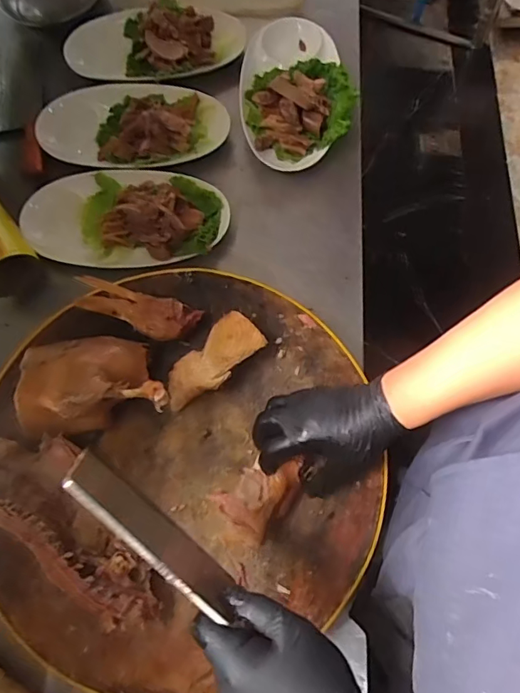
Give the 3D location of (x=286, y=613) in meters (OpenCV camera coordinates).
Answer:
(0.019, 0.190, 0.356)

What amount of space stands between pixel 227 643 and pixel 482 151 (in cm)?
189.8

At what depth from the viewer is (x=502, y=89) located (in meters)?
1.891

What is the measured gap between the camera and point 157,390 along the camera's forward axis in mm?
505

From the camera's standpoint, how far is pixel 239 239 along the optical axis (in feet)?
2.433

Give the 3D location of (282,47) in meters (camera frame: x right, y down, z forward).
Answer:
(0.041, -0.538, 0.900)

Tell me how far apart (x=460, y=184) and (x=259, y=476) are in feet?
5.195

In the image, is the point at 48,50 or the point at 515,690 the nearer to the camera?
the point at 515,690

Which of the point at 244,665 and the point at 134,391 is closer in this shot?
the point at 244,665

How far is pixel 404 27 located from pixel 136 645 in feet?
7.257

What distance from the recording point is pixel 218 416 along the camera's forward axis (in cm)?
59.1

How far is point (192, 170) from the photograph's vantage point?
2.524 feet

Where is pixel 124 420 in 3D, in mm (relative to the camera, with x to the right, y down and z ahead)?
(-162, 88, 595)

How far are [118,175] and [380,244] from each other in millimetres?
1100

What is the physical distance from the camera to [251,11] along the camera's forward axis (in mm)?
885

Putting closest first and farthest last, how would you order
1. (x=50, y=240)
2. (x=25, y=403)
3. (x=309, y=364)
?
(x=25, y=403)
(x=309, y=364)
(x=50, y=240)

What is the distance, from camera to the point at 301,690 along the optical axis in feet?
1.057

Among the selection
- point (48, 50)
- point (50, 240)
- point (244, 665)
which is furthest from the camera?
point (48, 50)

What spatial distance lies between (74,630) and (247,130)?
71.6cm

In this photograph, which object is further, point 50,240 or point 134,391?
point 50,240

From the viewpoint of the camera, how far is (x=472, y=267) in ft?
5.354

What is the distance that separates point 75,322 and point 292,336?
0.304 metres

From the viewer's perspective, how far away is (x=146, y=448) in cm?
58.0
